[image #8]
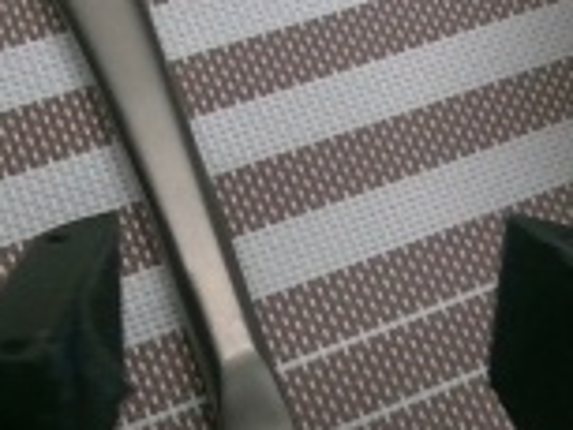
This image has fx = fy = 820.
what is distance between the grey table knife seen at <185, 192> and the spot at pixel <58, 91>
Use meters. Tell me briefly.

My estimate is 0.029 m.

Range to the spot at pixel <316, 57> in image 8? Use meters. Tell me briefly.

About 0.151 m from the camera.

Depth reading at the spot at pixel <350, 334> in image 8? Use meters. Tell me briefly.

Around 0.137 m.

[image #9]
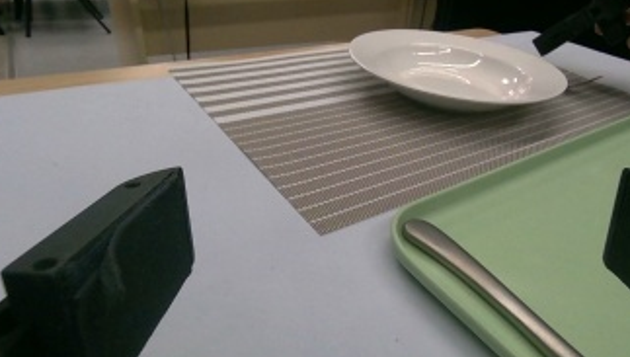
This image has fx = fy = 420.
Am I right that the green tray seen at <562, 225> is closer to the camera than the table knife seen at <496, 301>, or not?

No

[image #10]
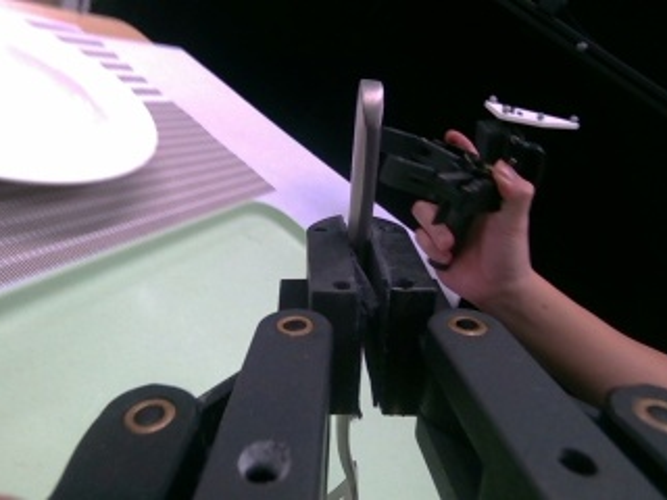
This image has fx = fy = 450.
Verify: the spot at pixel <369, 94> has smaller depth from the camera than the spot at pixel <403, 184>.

Yes

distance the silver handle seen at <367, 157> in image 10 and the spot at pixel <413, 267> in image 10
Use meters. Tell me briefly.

Best guess: 0.024 m.

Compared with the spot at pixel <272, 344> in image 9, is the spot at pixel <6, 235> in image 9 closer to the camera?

No

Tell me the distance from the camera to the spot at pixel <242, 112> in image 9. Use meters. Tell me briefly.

The depth is 0.364 m.

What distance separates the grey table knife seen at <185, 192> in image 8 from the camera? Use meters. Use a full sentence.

The camera is 0.136 m from the grey table knife seen at <185, 192> in image 8.

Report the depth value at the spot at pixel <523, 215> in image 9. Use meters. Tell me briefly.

I'd estimate 0.255 m.

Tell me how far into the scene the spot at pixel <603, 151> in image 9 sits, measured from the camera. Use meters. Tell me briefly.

It's roughly 0.331 m from the lens.

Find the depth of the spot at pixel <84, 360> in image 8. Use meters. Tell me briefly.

About 0.081 m from the camera.

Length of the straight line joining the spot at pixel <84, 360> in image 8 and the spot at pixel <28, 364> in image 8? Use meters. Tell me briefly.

About 0.012 m apart.

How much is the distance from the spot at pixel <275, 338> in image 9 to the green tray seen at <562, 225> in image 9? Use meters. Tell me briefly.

Around 0.185 m, point to point.

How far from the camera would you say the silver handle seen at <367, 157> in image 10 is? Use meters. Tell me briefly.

Approximately 0.093 m.

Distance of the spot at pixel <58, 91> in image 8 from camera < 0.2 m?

Yes

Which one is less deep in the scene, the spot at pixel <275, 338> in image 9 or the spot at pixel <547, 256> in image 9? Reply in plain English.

The spot at pixel <275, 338> in image 9, by the look of it.

